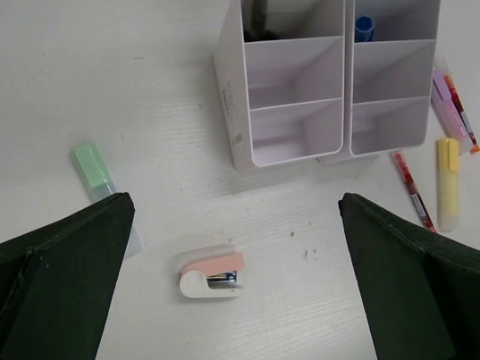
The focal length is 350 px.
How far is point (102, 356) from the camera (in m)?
0.322
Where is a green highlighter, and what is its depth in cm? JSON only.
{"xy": [96, 166], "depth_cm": 33.1}
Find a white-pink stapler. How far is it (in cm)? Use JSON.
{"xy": [213, 273], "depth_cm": 33.6}
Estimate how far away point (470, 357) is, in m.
0.068
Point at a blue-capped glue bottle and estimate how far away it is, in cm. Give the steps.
Location: (364, 28)
Edge pixels: (364, 15), (364, 41)
Apparent size = 41 − 15 = 26 px
Physical size ≈ 2.2 cm
Depth = focal length × physical size ÷ apparent size = 350 × 2.2 ÷ 26 = 29.6 cm
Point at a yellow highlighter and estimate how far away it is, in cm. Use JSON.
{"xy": [446, 182], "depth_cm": 44.4}
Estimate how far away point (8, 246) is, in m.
0.088
